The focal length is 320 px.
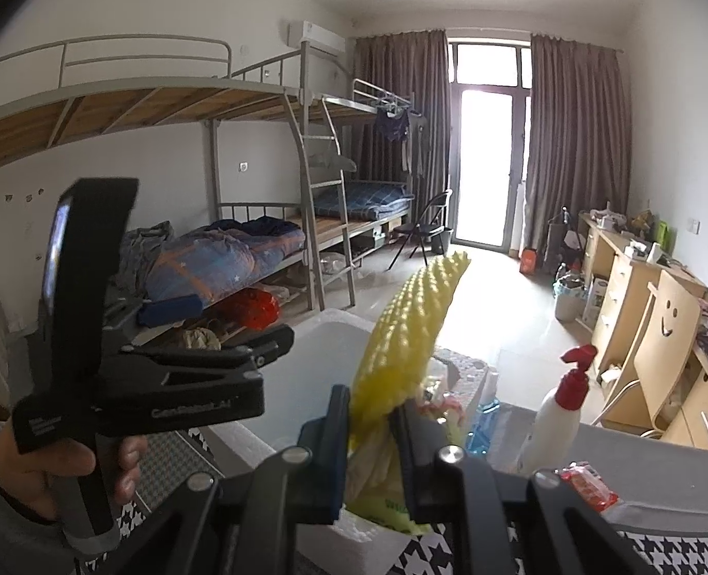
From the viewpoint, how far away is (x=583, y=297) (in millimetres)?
1921

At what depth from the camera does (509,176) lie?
3154 millimetres

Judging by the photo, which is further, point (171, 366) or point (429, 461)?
point (171, 366)

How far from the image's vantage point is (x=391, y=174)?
3679 millimetres

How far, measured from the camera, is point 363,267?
296.8cm

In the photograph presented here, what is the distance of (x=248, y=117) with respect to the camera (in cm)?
235.4

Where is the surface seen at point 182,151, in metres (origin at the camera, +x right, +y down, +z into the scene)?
(-1.316, -1.059, 2.011)

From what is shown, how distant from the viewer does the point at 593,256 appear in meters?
1.89

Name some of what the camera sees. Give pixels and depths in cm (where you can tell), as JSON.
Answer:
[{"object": "box", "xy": [330, 344], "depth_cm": 30.3}, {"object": "yellow foam net sleeve", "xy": [413, 327]}, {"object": "red trigger", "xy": [580, 356], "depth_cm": 18.7}, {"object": "red packet", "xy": [588, 486], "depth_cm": 22.4}, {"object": "blue bottle", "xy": [482, 426]}]

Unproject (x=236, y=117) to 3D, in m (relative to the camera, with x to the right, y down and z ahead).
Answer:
(-0.975, -1.412, 2.218)

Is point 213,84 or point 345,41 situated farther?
point 345,41

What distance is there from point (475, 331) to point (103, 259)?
2103mm

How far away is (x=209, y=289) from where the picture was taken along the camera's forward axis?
1229 mm

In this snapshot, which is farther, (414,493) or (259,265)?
(259,265)

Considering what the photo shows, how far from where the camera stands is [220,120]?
2.21 metres

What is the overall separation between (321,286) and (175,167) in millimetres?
1481

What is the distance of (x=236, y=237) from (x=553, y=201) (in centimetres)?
304.2

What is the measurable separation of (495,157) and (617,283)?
2.37m
